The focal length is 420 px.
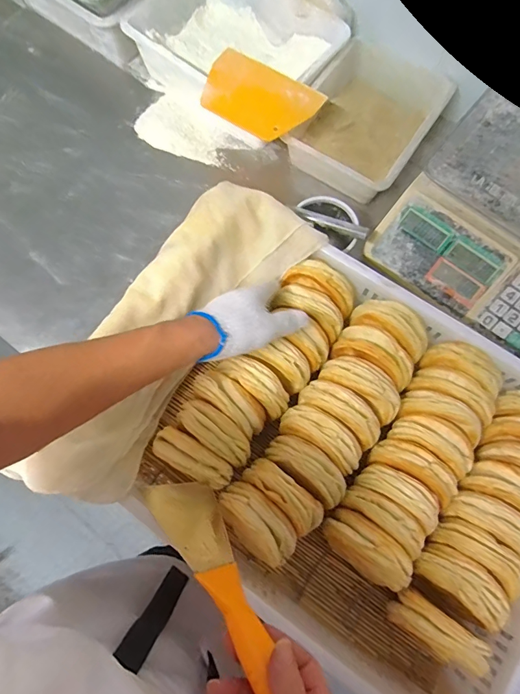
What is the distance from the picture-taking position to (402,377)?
1.768ft

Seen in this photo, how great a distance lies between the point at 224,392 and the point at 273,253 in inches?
8.37

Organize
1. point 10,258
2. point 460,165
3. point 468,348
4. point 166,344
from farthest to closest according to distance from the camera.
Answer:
point 10,258 > point 460,165 > point 468,348 > point 166,344

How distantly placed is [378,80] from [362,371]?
2.052ft

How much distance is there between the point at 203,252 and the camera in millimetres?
559

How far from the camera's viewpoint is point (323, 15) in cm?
76.5

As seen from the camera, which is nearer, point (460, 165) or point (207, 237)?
point (207, 237)

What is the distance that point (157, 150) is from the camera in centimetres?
77.7

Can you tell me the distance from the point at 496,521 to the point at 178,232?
20.93 inches

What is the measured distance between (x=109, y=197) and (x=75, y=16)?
1.279 ft

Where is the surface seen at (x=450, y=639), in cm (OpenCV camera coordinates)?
(20.1, 30.9, 44.1)

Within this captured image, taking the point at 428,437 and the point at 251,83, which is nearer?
the point at 428,437

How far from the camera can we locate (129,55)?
33.29 inches

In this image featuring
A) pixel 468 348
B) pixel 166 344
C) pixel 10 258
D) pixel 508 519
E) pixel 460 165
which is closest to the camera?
pixel 166 344

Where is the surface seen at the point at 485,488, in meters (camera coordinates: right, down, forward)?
(0.272, 0.171, 0.503)

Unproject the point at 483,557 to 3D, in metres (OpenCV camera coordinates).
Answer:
(0.252, 0.238, 0.471)

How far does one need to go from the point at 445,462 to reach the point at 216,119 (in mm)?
703

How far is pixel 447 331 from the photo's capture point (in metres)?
0.560

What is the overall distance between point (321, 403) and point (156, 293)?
25.3 cm

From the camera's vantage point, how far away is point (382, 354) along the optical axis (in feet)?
1.711

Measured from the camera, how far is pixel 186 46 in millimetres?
849

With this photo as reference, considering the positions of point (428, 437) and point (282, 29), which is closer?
point (428, 437)

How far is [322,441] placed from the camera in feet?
1.632
